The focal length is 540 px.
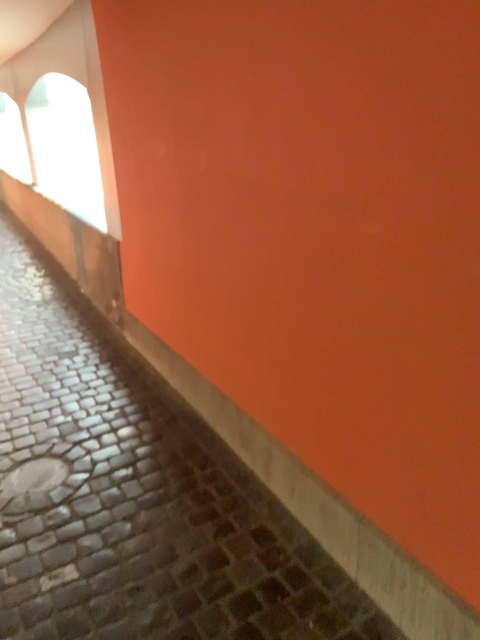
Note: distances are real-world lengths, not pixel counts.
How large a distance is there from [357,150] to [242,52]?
60 centimetres

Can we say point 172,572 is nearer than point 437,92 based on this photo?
No

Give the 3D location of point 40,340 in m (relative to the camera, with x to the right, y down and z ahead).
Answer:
(-1.30, 0.14, 3.49)

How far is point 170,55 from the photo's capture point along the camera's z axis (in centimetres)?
209

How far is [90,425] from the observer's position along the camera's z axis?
2.53 meters

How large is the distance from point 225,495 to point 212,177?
120cm

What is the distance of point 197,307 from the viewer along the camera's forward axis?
2377mm

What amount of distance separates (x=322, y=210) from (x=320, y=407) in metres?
0.61

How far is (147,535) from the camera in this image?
6.16ft

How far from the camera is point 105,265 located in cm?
374

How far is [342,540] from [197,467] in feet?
2.40

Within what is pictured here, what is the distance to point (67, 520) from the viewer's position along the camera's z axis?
1.95 m

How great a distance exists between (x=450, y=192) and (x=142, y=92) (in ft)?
5.73

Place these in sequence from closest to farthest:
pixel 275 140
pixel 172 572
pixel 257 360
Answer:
1. pixel 275 140
2. pixel 172 572
3. pixel 257 360

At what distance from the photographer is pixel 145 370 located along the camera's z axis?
3.04m

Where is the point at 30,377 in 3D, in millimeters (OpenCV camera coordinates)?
(-1177, 331, 3002)

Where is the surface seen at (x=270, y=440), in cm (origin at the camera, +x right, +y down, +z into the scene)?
(11, 46, 201)

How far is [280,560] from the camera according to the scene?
176cm

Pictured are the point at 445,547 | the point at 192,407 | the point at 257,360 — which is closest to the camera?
the point at 445,547

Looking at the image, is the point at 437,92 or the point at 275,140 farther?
the point at 275,140

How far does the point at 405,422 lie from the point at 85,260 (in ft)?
9.99

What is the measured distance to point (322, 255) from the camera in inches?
59.6
